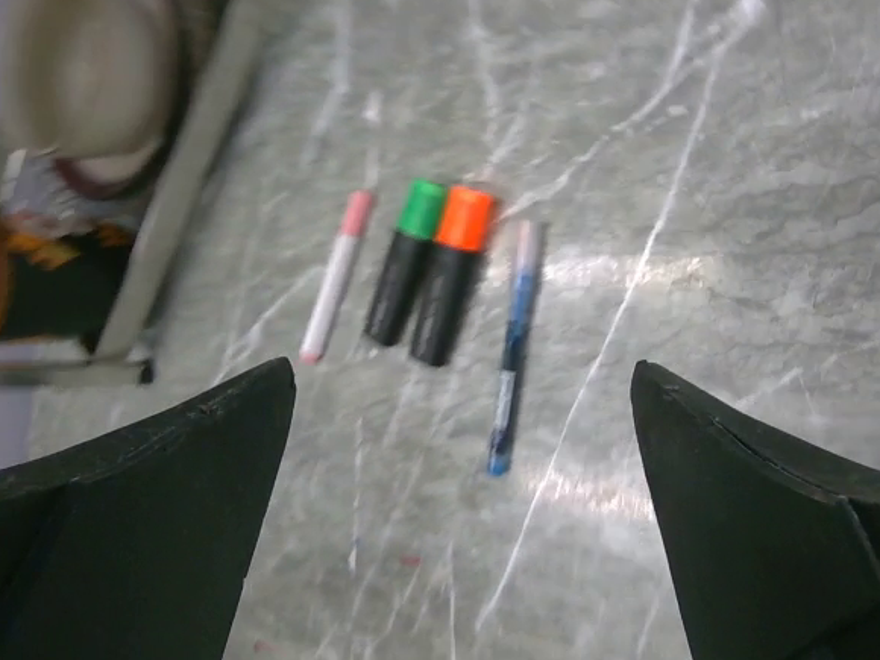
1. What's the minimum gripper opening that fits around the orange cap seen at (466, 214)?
I'd estimate 1.1 inches.
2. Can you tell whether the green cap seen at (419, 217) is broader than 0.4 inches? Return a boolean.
true
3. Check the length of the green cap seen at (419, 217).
That's around 1.3 inches.
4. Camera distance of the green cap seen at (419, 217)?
That's 13.9 inches.
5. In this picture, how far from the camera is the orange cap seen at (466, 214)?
The depth is 13.2 inches.
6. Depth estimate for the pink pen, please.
I'd estimate 15.3 inches.
